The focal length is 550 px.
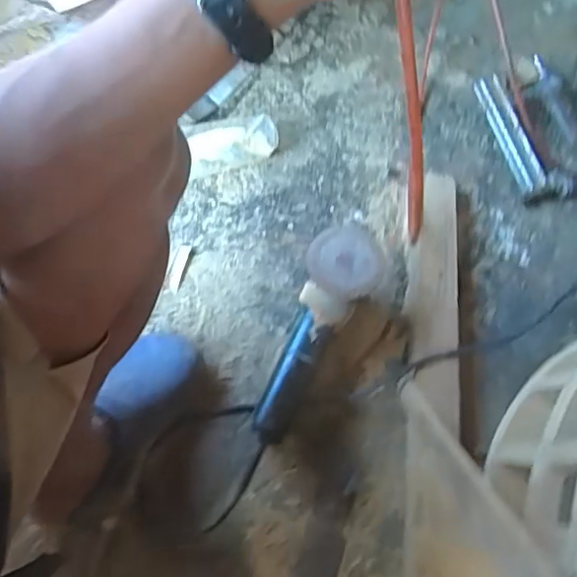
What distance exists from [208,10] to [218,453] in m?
0.560

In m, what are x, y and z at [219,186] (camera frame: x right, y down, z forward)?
(-0.104, -0.153, 0.811)

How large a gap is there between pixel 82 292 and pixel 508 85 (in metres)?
0.715

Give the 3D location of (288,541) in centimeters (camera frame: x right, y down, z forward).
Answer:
(-0.1, 30.9, 67.7)

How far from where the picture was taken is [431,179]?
79.1 centimetres

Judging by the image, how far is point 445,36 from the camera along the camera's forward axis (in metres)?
0.924

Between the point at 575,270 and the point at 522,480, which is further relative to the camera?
the point at 575,270

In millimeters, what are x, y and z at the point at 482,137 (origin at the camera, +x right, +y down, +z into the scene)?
(315, -245, 875)

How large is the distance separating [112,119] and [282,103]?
610mm

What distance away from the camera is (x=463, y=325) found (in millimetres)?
774

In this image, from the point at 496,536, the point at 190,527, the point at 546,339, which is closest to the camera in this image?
the point at 496,536

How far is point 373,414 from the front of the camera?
72.4cm

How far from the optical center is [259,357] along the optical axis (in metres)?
0.738

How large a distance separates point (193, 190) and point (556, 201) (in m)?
0.556

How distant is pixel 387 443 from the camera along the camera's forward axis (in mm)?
718

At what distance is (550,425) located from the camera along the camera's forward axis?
0.536m

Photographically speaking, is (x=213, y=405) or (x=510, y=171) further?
(x=510, y=171)

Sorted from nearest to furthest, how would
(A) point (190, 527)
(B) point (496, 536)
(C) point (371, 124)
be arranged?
(B) point (496, 536), (A) point (190, 527), (C) point (371, 124)

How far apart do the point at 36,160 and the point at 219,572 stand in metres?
0.555

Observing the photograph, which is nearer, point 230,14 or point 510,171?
point 230,14

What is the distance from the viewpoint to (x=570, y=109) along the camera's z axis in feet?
2.720

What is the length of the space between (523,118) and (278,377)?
535mm

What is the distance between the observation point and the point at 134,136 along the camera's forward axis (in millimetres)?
318
